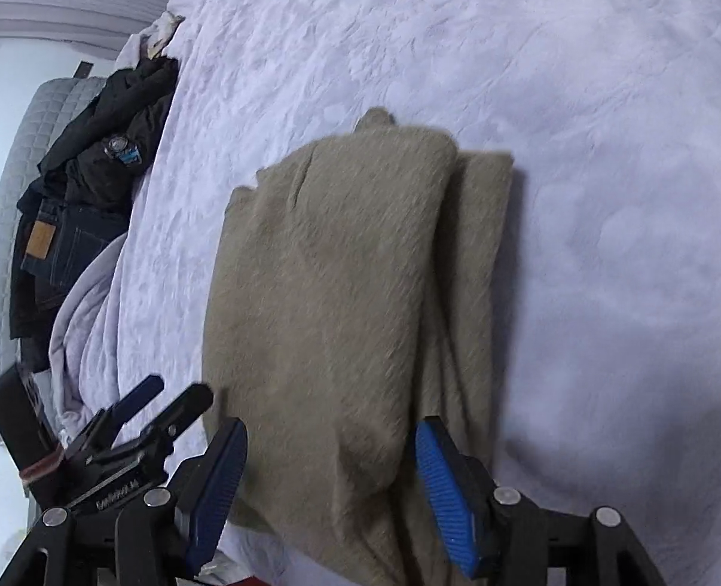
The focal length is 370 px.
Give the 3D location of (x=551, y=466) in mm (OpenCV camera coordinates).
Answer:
(80, 68, 124)

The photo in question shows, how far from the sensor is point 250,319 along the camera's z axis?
0.207 metres

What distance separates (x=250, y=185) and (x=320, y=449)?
0.853 feet

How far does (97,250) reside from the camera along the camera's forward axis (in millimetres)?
679

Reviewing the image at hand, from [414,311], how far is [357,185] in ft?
0.209

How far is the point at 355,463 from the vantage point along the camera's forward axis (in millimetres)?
132

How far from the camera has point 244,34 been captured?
1.325 ft

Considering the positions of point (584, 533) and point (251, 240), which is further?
point (251, 240)

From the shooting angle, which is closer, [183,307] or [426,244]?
[426,244]

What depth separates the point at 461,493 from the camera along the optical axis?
0.074 metres

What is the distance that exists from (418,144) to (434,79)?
0.085 metres

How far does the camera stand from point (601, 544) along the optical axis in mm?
50

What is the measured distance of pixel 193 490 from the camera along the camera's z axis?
7.0 centimetres

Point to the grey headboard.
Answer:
(3, 211)

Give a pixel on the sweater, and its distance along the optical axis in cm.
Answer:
(339, 295), 15.2 cm

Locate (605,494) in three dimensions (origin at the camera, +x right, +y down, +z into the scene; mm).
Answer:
(100, 75, 105)

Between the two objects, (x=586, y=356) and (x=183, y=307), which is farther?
(x=183, y=307)

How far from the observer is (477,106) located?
175 millimetres

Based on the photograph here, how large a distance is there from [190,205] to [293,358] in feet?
1.161
